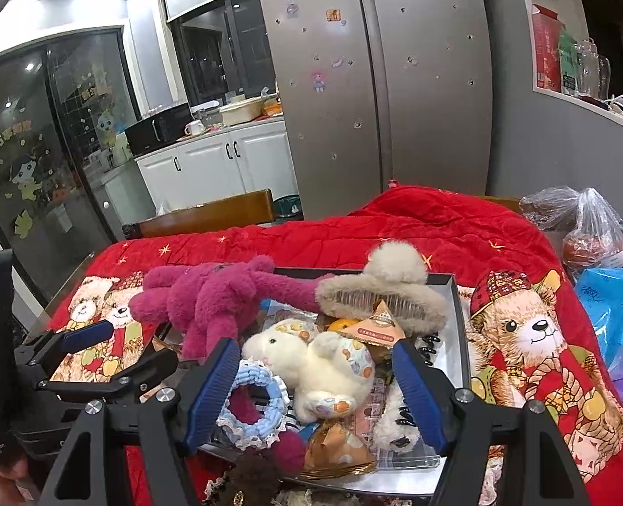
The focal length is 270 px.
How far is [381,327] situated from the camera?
7.77 inches

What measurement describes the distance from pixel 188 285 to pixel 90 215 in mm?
1910

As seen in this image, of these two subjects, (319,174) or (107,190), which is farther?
(107,190)

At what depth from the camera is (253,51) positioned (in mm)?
1538

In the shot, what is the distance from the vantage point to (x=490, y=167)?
102.6 cm

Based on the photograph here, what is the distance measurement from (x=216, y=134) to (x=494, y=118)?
1.554m

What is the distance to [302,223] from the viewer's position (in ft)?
1.457

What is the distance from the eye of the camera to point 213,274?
9.60 inches

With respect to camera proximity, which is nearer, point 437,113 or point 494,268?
point 494,268

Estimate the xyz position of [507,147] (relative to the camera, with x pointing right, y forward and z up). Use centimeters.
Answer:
(80.8, 83.4, 45.2)

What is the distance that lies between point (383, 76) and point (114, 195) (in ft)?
6.501

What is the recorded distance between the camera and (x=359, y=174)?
1.143 metres

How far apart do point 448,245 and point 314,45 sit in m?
0.947

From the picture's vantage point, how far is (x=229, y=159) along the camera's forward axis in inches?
63.30

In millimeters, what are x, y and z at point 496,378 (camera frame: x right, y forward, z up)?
(171, 185, -113)

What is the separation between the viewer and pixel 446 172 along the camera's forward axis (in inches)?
40.87

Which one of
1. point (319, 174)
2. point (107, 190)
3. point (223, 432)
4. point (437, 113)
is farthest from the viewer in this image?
point (107, 190)

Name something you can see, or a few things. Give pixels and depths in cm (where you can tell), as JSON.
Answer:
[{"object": "magenta plush", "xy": [215, 299], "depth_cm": 21.8}, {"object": "blue scrunchie", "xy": [254, 399], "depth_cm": 17.4}, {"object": "white plush", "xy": [320, 364], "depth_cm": 18.6}, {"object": "blue bag", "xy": [618, 312]}, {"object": "shallow black-rimmed box", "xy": [457, 316], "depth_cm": 22.1}]
